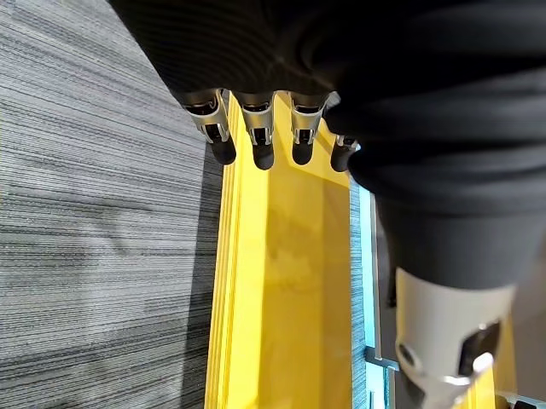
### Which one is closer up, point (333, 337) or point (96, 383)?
Point (96, 383)

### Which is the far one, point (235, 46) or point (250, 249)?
Point (250, 249)

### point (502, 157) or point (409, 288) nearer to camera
Point (502, 157)

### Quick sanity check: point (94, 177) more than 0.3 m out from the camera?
Yes

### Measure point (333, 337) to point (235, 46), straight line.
Approx. 0.743 m

